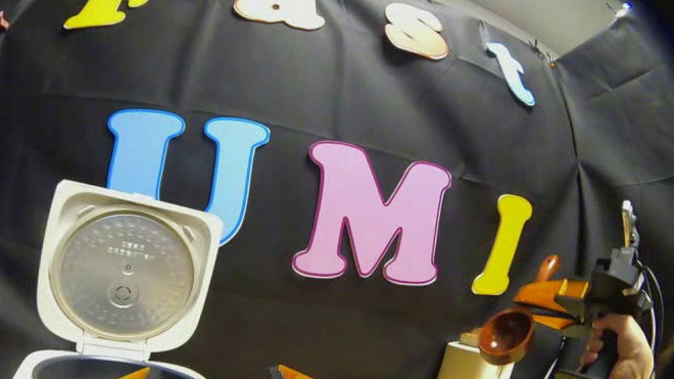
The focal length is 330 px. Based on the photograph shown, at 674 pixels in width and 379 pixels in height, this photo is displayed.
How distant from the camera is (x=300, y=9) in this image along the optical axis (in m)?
0.752

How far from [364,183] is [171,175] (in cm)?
38.7

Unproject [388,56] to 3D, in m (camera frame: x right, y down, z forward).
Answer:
(0.162, -0.386, 0.795)

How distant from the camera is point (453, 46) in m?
0.899

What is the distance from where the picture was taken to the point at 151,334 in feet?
1.146

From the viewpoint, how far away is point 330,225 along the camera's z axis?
0.649 metres

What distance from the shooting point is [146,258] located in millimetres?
362

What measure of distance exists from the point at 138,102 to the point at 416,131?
0.620 m

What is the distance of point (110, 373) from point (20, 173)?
0.526 m

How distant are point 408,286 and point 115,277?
0.597 metres

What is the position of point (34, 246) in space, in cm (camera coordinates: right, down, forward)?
(-58.8, 12.0, 43.0)

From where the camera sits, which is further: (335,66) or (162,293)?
(335,66)

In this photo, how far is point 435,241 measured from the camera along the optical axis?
0.728 meters

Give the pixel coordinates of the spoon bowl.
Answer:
[504,336]

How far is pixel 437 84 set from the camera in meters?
0.825

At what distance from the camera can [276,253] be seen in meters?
0.610

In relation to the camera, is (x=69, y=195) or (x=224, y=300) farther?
(x=224, y=300)

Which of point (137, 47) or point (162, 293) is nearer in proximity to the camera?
point (162, 293)
